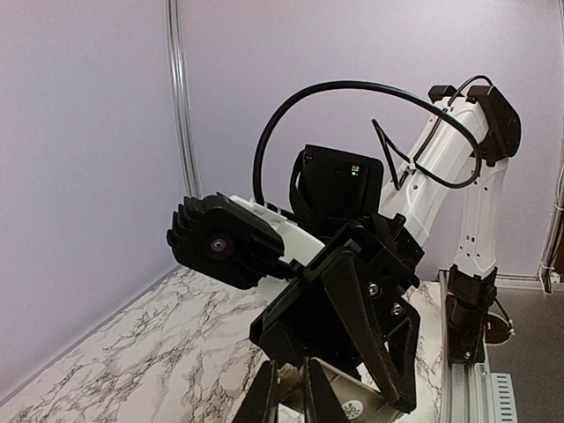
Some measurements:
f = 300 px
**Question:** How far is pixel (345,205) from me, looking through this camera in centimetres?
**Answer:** 22.9

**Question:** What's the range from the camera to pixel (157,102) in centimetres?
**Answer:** 75.0

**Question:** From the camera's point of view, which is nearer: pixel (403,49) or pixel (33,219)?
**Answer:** pixel (33,219)

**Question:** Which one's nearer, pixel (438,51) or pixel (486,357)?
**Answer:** pixel (486,357)

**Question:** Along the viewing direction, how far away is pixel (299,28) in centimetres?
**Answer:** 62.2

